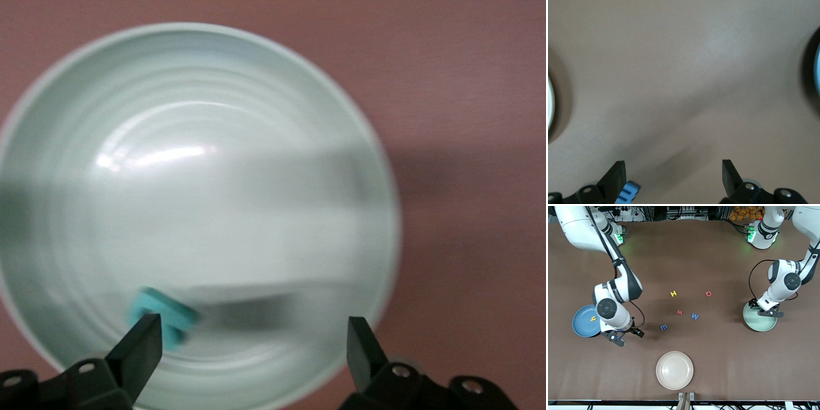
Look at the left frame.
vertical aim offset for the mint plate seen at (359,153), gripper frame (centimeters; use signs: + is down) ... -8.9
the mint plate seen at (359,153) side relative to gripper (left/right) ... right
